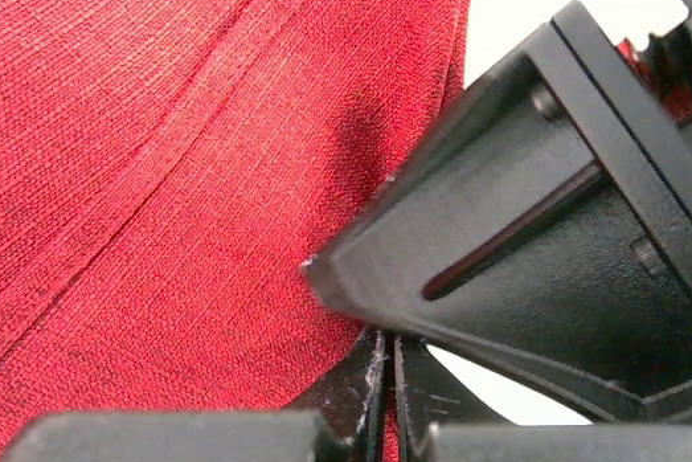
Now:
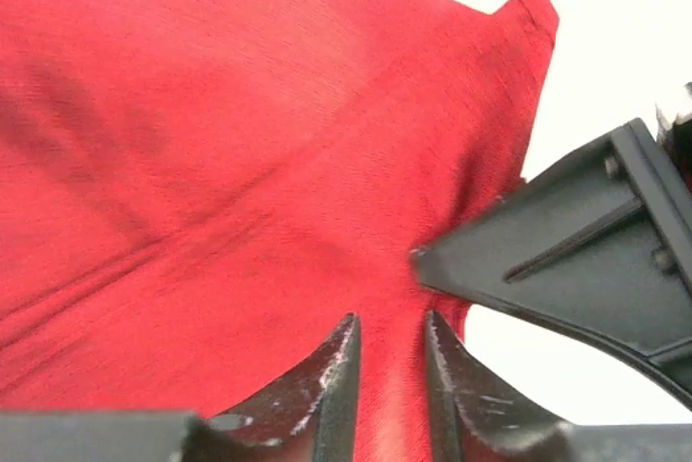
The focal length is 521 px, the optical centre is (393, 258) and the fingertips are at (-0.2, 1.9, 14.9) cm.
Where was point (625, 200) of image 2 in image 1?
[578, 161]
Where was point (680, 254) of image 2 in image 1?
[669, 246]
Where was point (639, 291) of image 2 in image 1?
[620, 305]
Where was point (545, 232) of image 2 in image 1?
[469, 219]
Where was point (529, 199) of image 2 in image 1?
[436, 170]
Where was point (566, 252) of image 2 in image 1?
[505, 248]
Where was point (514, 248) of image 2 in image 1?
[428, 247]
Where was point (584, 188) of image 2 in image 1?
[512, 143]
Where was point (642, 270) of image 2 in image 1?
[622, 270]
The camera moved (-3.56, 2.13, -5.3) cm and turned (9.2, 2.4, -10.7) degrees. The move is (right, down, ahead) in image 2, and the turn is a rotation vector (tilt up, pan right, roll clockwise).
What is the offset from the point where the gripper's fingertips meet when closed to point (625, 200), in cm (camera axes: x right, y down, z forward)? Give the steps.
Match in image 1: (578, 161)
Lens distortion: small
Corrected for the turn = (578, 161) rotated by (-9.2, -2.4, 10.7) degrees = (559, 279)
Parallax in y = 279 − 200 = 79 px
Pixels from centre = 279 − 258 = 21 px
Depth = (focal length × move down − pixels from centre × move ahead) / parallax = (521 × 2.13 − 21 × (-5.3)) / 79 = (1109.73 − (-111.3)) / 79 = 1221.03 / 79 = 15.5 cm
Right of the camera = (x − centre x) × depth / focal length = (625 − 393) × 15.5 / 521 = 6.9 cm
Down from the camera = (y − centre y) × depth / focal length = (200 − 258) × 15.5 / 521 = -1.7 cm
Offset = (right, down, depth) − fingertips = (6.9, -1.7, 15.5) − (-0.2, 1.9, 14.9) = (7.1, -3.6, 0.6) cm
Would the fingertips close on that exact spot? no
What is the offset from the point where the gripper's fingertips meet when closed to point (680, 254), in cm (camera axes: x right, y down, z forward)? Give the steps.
Match in image 1: (669, 246)
Lens distortion: small
Corrected for the turn = (669, 246) rotated by (-9.2, -2.4, 10.7) degrees = (636, 379)
Parallax in y = 379 − 254 = 125 px
Pixels from centre = 379 − 258 = 121 px
Depth = (focal length × move down − pixels from centre × move ahead) / parallax = (521 × 2.13 − 121 × (-5.3)) / 125 = (1109.73 − (-641.3)) / 125 = 1751.03 / 125 = 14.0 cm
Right of the camera = (x − centre x) × depth / focal length = (680 − 393) × 14.0 / 521 = 7.7 cm
Down from the camera = (y − centre y) × depth / focal length = (254 − 258) × 14.0 / 521 = -0.1 cm
Offset = (right, down, depth) − fingertips = (7.7, -0.1, 14.0) − (-0.2, 1.9, 14.9) = (7.9, -2.0, -0.9) cm
Would the fingertips close on that exact spot? no
